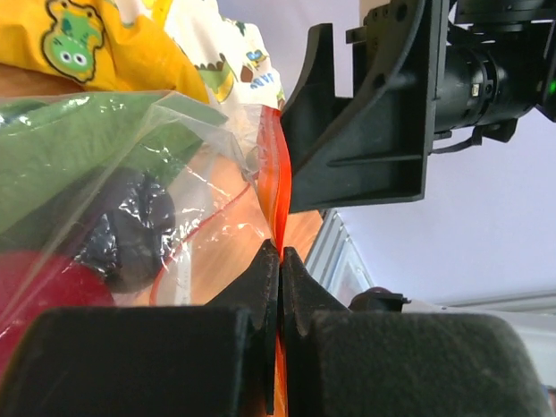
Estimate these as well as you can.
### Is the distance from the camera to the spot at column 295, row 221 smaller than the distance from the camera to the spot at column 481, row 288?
yes

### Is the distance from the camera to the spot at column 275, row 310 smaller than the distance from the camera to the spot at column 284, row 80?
yes

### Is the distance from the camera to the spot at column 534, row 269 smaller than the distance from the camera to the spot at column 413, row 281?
yes

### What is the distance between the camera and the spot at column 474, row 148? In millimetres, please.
549

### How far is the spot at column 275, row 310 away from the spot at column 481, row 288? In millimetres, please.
717

